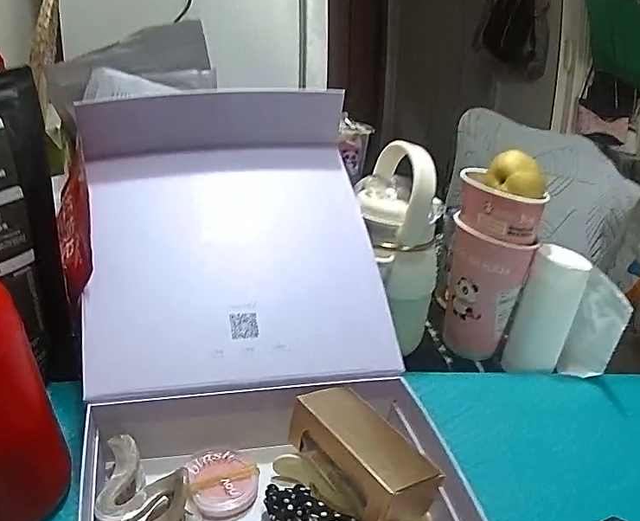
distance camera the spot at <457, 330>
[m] The camera is 0.523 m from the spot at <457, 330>.
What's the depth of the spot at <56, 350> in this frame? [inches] Depth: 15.2 in.
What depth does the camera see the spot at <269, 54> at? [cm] 99.0 cm, roughly.
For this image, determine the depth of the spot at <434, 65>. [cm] Around 299.3 cm.
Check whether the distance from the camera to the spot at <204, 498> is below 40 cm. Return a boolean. true
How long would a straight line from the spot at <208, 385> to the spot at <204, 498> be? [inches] Somewhere around 2.9 in.
